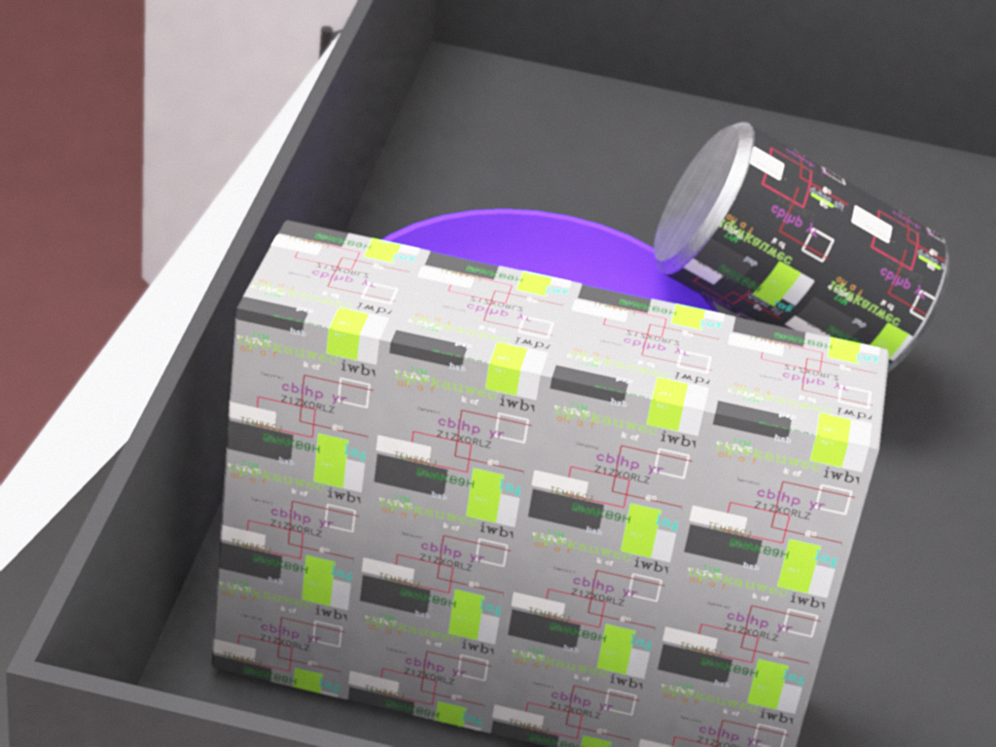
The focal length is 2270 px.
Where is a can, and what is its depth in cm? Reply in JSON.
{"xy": [800, 246], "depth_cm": 95.2}
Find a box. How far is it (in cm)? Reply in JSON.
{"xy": [534, 499], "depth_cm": 78.4}
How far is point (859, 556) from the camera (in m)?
0.951
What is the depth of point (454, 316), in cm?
77.6
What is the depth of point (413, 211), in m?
1.105
